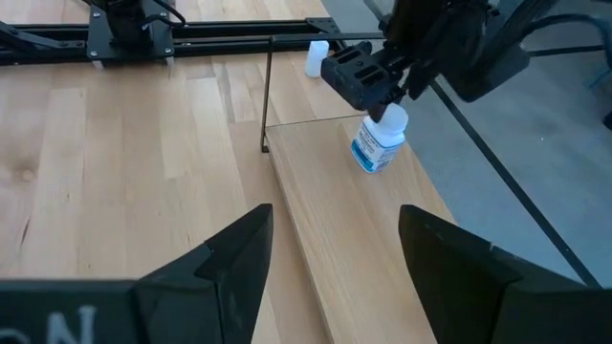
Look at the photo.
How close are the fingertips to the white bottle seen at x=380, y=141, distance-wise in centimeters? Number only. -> 26.9
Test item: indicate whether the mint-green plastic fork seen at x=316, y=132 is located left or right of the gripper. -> No mint-green plastic fork in view
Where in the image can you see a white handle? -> Not in view
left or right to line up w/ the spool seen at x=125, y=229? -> No spool visible
